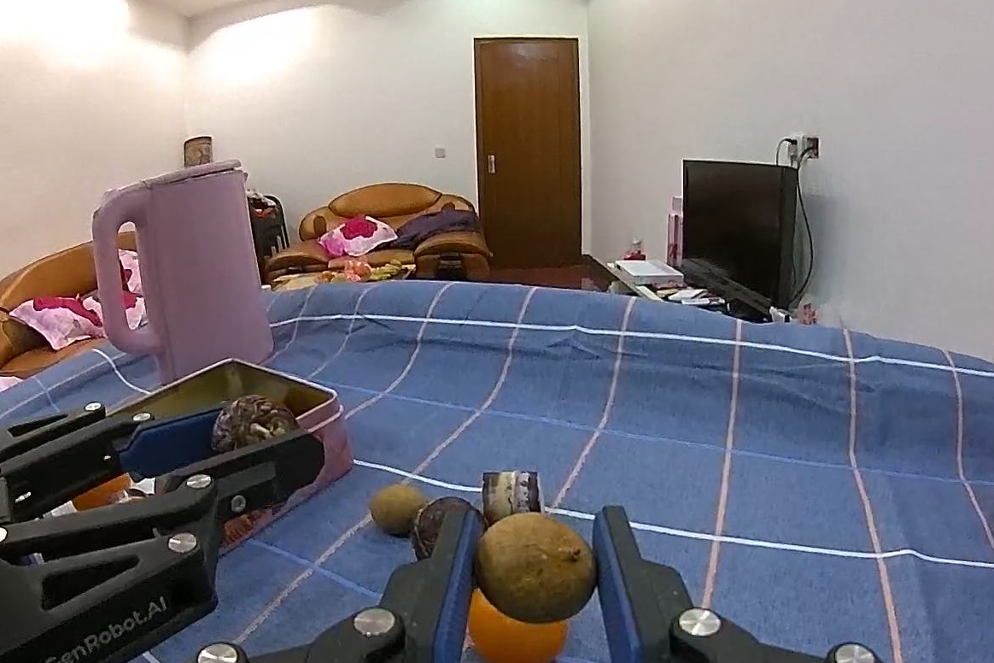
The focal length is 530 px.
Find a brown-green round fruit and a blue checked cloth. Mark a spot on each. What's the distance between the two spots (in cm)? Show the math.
Brown-green round fruit: pixel (535, 567), depth ≈ 10.3 cm
Blue checked cloth: pixel (815, 475), depth ≈ 29.2 cm
Difference in the image plane ≈ 18.0 cm
Depth difference = 29.2 − 10.3 = 18.9 cm
Straight-line distance = √(difference in the image plane² + depth difference²) = √(18.0² + 18.9²) = 26.1 cm
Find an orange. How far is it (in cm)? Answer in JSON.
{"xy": [522, 648], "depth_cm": 17.1}
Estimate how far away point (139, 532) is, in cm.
9.7
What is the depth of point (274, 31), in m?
3.36
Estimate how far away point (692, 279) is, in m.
2.07
